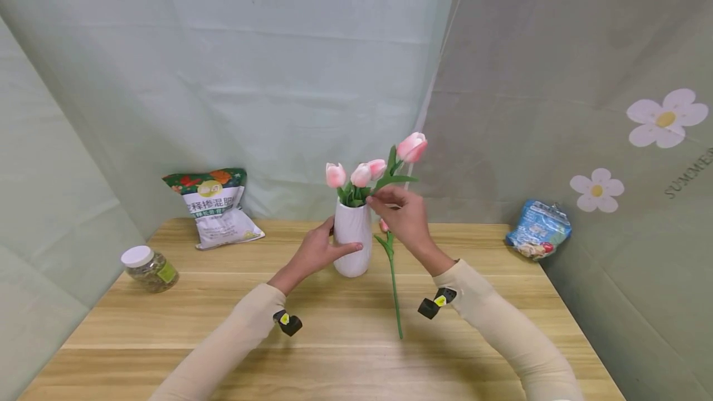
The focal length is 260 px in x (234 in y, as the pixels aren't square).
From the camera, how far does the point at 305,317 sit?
530 millimetres

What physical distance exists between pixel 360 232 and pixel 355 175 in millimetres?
144

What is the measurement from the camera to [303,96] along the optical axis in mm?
514

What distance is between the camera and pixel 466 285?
37.2 centimetres

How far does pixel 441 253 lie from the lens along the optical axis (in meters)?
0.405

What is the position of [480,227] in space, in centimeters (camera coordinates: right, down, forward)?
(33.7, 8.6, 78.2)

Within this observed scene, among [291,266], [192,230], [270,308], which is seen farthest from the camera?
[192,230]

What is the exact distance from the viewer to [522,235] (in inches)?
26.86

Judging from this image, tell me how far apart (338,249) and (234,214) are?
33.5 cm

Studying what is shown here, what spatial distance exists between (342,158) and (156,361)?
55.5 cm

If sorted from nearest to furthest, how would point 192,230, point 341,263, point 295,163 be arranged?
point 341,263
point 295,163
point 192,230

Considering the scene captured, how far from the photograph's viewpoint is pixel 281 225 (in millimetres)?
735

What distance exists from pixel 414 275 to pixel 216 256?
48.5 cm

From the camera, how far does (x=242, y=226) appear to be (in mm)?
660

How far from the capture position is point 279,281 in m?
0.432

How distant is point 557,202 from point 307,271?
0.625 meters

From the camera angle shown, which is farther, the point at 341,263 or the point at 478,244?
the point at 478,244

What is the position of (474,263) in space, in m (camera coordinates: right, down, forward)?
(0.275, 0.178, 0.672)

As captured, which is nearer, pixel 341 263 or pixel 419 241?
pixel 419 241

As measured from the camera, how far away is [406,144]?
1.118ft

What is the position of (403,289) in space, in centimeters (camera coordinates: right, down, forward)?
(8.1, 22.4, 59.7)

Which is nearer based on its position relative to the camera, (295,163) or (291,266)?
(291,266)

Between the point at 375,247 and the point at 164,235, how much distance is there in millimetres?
556
